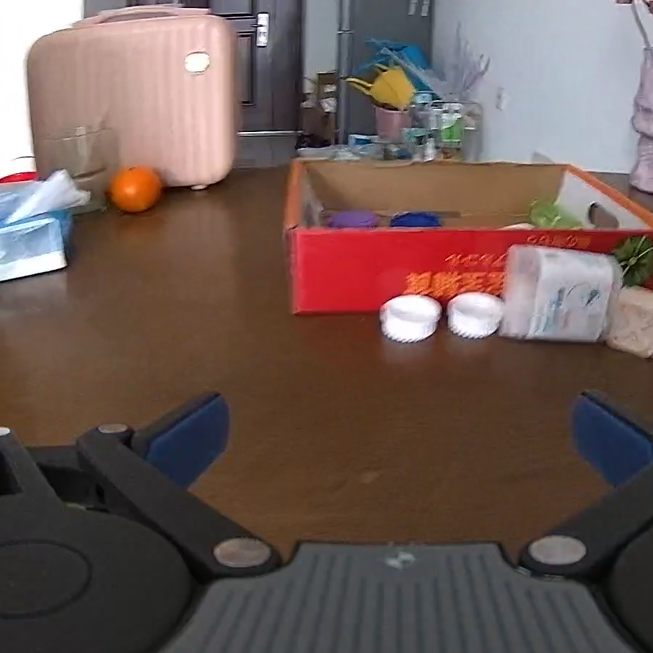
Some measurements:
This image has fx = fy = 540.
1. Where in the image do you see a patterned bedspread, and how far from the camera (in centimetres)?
no patterned bedspread visible
